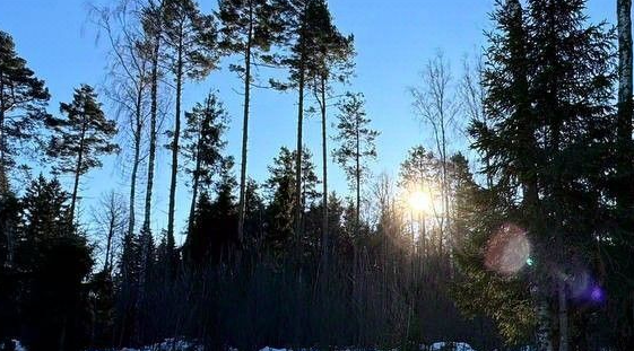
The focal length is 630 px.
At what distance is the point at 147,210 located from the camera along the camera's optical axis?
25.8m

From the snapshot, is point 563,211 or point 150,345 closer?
point 563,211

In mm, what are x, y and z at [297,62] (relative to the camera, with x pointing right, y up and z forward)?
(-717, 4711, 26708)

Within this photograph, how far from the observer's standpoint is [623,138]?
7239mm

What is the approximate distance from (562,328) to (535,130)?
7.77ft

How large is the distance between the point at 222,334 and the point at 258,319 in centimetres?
109

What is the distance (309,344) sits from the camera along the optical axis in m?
20.0

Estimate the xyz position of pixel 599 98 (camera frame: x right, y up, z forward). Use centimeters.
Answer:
(356, 93, 741)

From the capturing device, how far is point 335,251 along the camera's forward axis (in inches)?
1183

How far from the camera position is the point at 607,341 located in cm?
1080

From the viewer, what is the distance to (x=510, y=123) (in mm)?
7484

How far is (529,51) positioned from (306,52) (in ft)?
65.1

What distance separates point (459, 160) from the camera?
30.4 feet

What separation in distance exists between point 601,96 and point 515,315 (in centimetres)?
314

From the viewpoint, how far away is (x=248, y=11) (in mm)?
26311

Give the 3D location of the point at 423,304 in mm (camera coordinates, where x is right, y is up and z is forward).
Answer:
(3392, -4011, 20171)

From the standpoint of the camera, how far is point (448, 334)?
19.8 m

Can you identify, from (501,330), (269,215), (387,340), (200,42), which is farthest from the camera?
(269,215)

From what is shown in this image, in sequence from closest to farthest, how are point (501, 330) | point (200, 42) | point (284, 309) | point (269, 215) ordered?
1. point (501, 330)
2. point (284, 309)
3. point (200, 42)
4. point (269, 215)

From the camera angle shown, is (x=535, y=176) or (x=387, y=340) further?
(x=387, y=340)

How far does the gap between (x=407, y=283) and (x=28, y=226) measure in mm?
19432

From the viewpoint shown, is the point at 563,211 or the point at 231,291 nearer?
the point at 563,211

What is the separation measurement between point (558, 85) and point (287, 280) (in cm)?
1518
